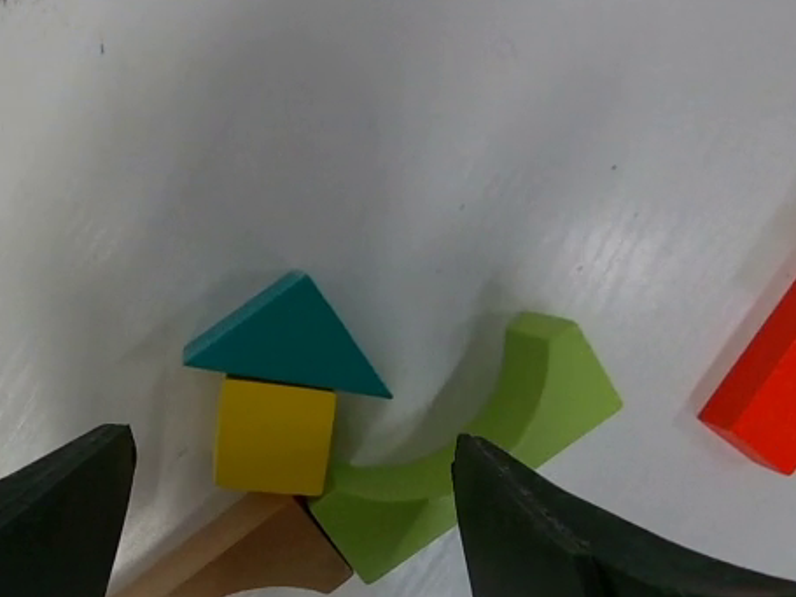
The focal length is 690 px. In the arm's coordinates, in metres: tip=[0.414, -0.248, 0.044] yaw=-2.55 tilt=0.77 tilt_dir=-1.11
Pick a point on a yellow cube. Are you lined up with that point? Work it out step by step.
Yellow cube: pixel (275, 426)
Where the gripper would land if lowered straight down: (287, 446)
Gap right in the image ≈ -0.003 m
Gap up in the image ≈ 0.004 m
Image right, in the arm's axes = (cos(yaw), sin(yaw)) = (cos(-2.55), sin(-2.55)) = (-0.830, -0.558)
Image up, in the arm's axes = (-sin(yaw), cos(yaw)) = (0.558, -0.830)
Move = gap right × image right + gap up × image up = -0.003 × (-0.830, -0.558) + 0.004 × (0.558, -0.830) = (0.005, -0.002) m
Goal = tip + move = (0.414, -0.248) + (0.005, -0.002) = (0.419, -0.250) m
Length of the move = √(0.005² + (-0.002)²) = 0.005 m
Lined up (within 0.02 m)? 0.005 < 0.02, so yes
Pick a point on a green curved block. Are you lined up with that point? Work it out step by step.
Green curved block: pixel (380, 513)
Where the gripper would land if lowered straight down: (287, 446)
Gap right in the image ≈ 0.021 m
Gap up in the image ≈ -0.017 m
Image right, in the arm's axes = (cos(yaw), sin(yaw)) = (cos(-2.55), sin(-2.55)) = (-0.830, -0.558)
Image up, in the arm's axes = (-sin(yaw), cos(yaw)) = (0.558, -0.830)
Move = gap right × image right + gap up × image up = 0.021 × (-0.830, -0.558) + (-0.017) × (0.558, -0.830) = (-0.027, 0.002) m
Goal = tip + move = (0.414, -0.248) + (-0.027, 0.002) = (0.387, -0.246) m
Length of the move = √((-0.027)² + 0.002²) = 0.027 m
Lined up (within 0.02 m)? 0.027 ≥ 0.02, so no
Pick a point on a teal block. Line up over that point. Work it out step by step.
Teal block: pixel (287, 338)
Where the gripper would land if lowered straight down: (287, 446)
Gap right in the image ≈ 0.000 m
Gap up in the image ≈ 0.023 m
Image right, in the arm's axes = (cos(yaw), sin(yaw)) = (cos(-2.55), sin(-2.55)) = (-0.830, -0.558)
Image up, in the arm's axes = (-sin(yaw), cos(yaw)) = (0.558, -0.830)
Move = gap right × image right + gap up × image up = 0.000 × (-0.830, -0.558) + 0.023 × (0.558, -0.830) = (0.013, -0.019) m
Goal = tip + move = (0.414, -0.248) + (0.013, -0.019) = (0.427, -0.267) m
Length of the move = √(0.013² + (-0.019)²) = 0.023 m
Lined up before moving (within 0.02 m)? 0.023 ≥ 0.02, so no
